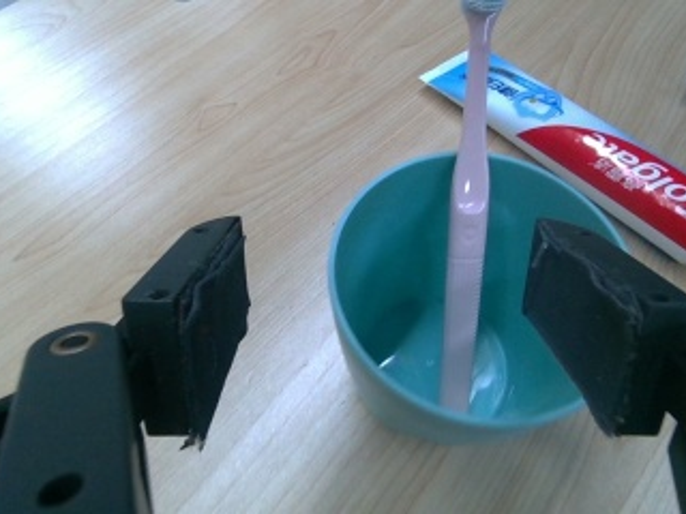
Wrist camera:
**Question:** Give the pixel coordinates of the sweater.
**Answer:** not in view

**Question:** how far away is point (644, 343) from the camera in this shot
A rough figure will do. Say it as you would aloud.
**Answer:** seven centimetres

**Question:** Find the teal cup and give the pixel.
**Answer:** (408, 410)

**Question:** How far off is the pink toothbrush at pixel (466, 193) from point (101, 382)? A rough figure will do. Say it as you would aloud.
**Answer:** twelve centimetres

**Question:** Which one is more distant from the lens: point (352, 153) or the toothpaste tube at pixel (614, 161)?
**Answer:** point (352, 153)

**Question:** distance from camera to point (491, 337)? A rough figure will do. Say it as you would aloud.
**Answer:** twenty-two centimetres

